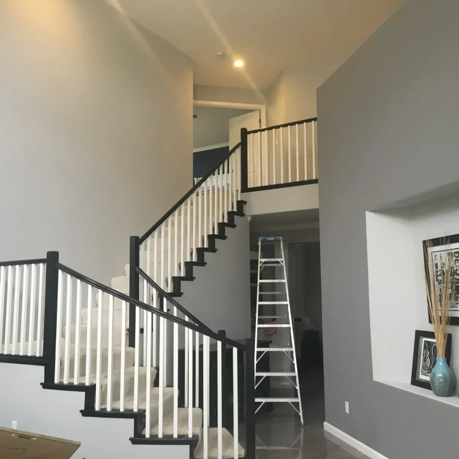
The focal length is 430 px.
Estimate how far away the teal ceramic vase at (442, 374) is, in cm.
322.1
